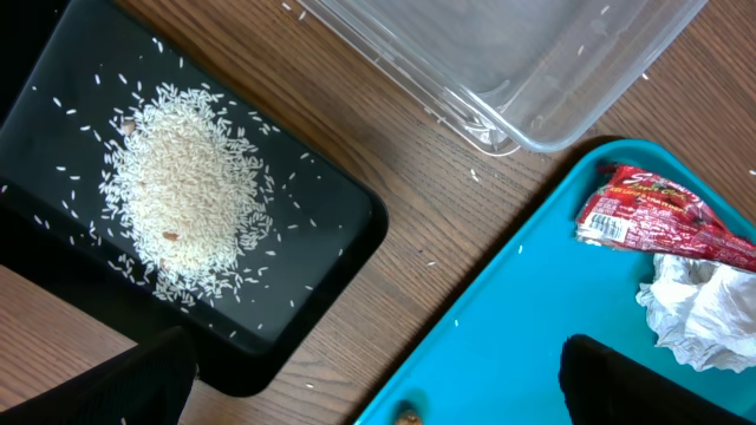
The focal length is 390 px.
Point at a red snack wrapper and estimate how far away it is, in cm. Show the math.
Position in the image: (644, 216)
Endpoints: (665, 252), (676, 183)
Span in the image = √((676 - 665)² + (252 - 183)²) = 70 px
Physical span ≈ 5.1 cm
Depth = focal length · physical span / span in the image = 390 · 5.1 / 70 = 28.4 cm
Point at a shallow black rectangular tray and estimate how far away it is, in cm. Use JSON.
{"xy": [100, 45], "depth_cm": 25.7}
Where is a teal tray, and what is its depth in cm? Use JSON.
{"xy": [552, 291], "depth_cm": 31.3}
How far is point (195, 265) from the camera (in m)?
0.29
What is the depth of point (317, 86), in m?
0.27
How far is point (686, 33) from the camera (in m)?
0.27
